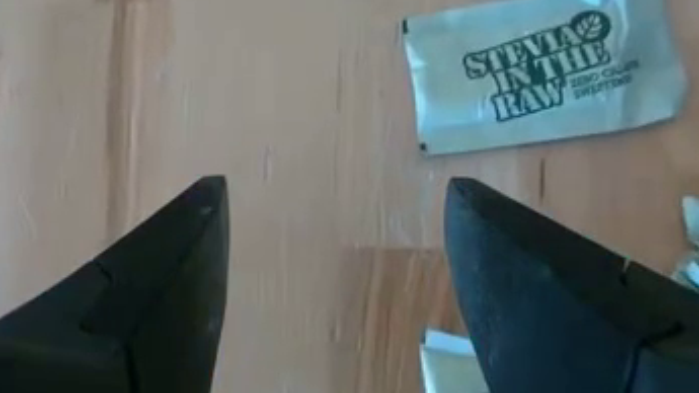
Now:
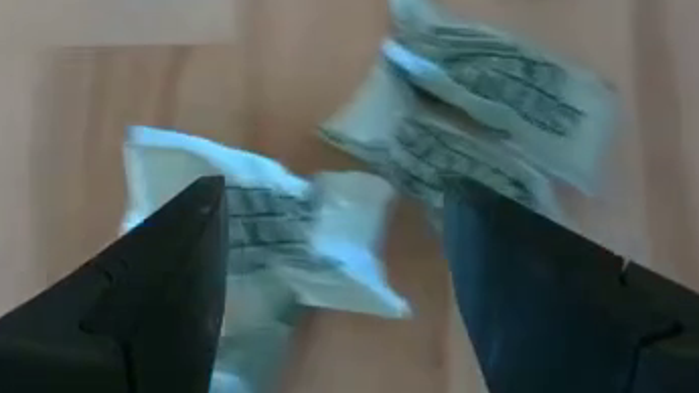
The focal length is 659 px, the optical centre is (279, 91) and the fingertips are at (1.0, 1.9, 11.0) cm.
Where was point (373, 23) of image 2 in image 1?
[666, 240]
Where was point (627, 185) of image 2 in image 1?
out of view
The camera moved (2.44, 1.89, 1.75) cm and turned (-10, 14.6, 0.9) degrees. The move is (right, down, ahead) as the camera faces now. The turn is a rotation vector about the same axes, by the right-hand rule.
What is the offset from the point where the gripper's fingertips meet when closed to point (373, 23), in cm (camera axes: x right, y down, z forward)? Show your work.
In image 1: (666, 240)
Lens distortion: small
Corrected for the turn = (666, 240) rotated by (10, -14.6, -0.9) degrees = (461, 109)
Disparity in x = 461 - 373 = 88 px
Pixels from centre = 461 - 279 = 182 px
Depth = (focal length * move right - pixels from centre * move ahead) / disparity = (659 * 2.44 - 182 * 1.75) / 88 = (1607.96 - 318.5) / 88 = 1289.46 / 88 = 14.7 cm
Right of the camera = (x - centre x) * depth / focal length = (373 - 279) * 14.7 / 659 = 2.1 cm
Down from the camera = (y - centre y) * depth / focal length = (23 - 91) * 14.7 / 659 = -1.5 cm
Offset = (right, down, depth) - fingertips = (2.1, -1.5, 14.7) - (1.0, 1.9, 11.0) = (1.1, -3.4, 3.7) cm
Would the fingertips close on that exact spot? no
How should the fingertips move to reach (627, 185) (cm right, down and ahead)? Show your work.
In image 1: out of view, so can't triangulate
Depth ~ 14.1 cm
Right of the camera = (x - centre x) * depth / focal length = (627 - 279) * 14.1 / 659 = 7.4 cm
Down from the camera = (y - centre y) * depth / focal length = (185 - 91) * 14.1 / 659 = 2.0 cm
Offset = (right, down, depth) - fingertips = (7.4, 2.0, 14.1) - (1.0, 1.9, 11.0) = (6.4, 0.1, 3.1) cm
Would the fingertips close on that exact spot? no
